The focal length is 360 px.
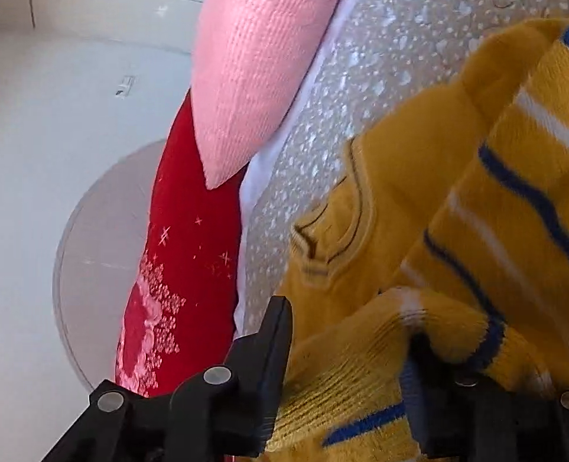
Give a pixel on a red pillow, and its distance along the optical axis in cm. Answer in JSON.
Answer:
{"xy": [179, 277], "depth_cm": 64.5}

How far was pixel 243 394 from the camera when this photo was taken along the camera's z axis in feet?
0.26

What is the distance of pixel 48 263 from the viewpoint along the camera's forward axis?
140.8 cm

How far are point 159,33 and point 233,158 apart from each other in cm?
187.1

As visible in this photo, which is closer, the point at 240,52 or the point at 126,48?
the point at 240,52

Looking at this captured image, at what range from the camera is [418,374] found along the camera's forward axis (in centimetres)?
7.8

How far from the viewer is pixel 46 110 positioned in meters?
1.61

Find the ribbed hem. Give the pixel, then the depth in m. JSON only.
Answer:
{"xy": [344, 371], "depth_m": 0.097}

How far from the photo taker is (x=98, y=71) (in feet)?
5.82

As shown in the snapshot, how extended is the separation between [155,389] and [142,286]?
201mm

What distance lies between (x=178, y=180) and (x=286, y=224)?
15.75 inches

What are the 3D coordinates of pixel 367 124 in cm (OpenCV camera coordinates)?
(5.8, -7.6, 24.5)

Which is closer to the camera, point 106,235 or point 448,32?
point 448,32

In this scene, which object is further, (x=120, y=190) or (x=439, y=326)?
(x=120, y=190)

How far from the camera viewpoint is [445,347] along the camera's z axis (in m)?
0.08

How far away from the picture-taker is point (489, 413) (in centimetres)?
5.9

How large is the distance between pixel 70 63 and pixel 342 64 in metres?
2.14

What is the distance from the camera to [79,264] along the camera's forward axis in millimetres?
1454

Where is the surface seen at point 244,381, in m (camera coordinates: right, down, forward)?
(-0.010, 0.036, 0.082)
